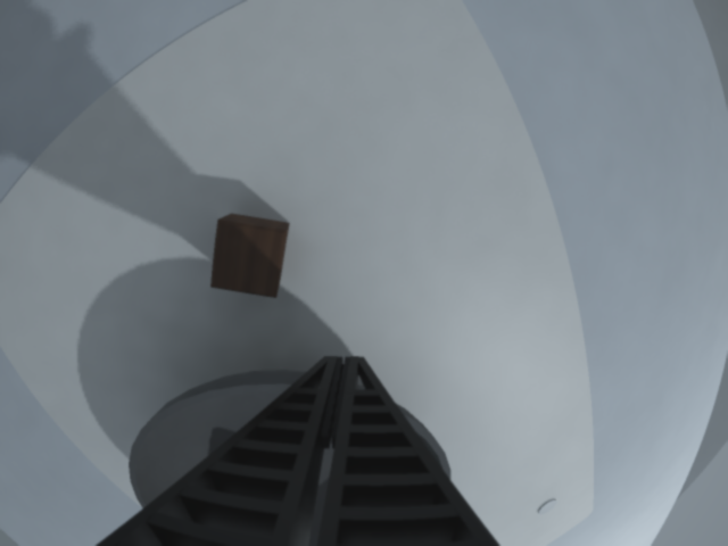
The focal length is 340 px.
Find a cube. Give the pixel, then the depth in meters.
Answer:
(249, 255), 0.106 meters

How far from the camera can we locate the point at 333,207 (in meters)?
0.129

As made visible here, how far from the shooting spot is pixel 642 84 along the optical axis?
0.138 m

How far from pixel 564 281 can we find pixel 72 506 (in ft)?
1.220

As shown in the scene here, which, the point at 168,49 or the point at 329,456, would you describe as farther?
the point at 329,456

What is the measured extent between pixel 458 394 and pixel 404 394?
0.098ft

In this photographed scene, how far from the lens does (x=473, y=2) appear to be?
0.377ft

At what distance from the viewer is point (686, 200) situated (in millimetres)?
166

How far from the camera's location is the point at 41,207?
10.5 cm

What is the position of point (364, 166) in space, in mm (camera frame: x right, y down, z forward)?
(0, -41, 127)

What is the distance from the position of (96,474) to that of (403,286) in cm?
22.6

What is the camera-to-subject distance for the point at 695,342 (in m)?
0.213

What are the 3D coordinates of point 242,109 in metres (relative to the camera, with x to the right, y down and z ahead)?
(-0.045, -0.061, 0.113)

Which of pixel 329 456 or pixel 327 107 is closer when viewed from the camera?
pixel 327 107

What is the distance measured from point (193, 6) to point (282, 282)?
0.124 metres

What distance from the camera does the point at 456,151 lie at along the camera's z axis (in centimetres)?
13.1

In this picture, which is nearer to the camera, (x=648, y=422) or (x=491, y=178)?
(x=491, y=178)

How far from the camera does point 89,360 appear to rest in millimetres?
126

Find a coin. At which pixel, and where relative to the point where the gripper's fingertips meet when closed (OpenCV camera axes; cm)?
[547, 506], offset (16.6, 17.5, 11.5)
